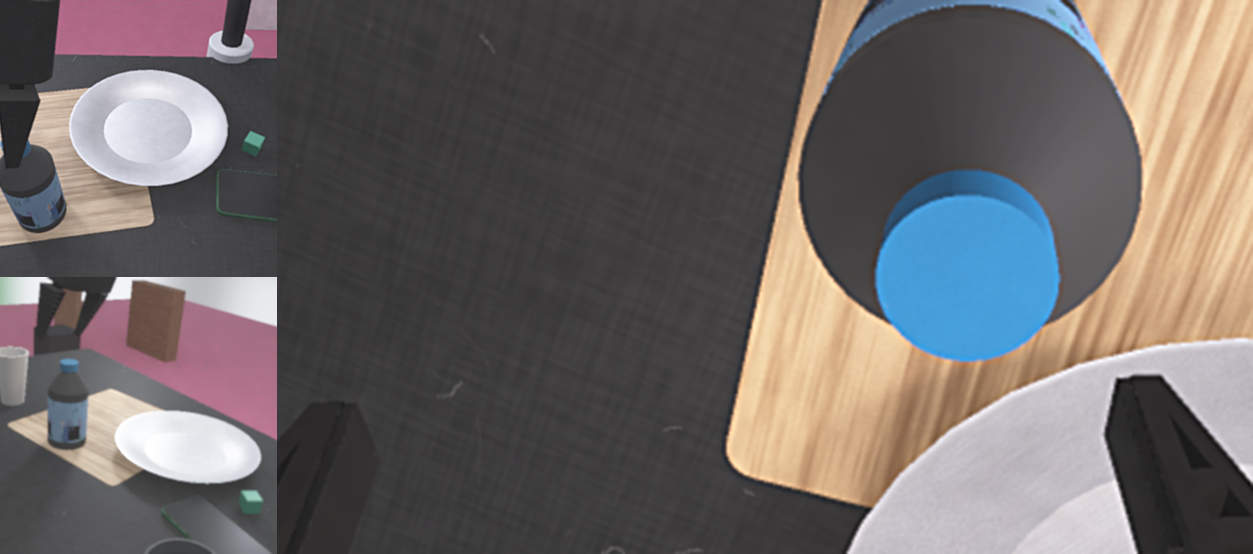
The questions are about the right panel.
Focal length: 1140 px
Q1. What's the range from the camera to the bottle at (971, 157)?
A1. 19.7 centimeters

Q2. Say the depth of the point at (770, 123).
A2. 33.7 centimeters

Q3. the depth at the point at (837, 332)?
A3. 36.0 centimeters

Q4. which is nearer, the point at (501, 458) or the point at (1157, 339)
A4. the point at (1157, 339)

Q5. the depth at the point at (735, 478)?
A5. 39.0 centimeters

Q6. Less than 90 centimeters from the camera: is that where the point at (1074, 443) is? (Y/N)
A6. Y

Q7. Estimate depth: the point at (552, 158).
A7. 35.3 centimeters

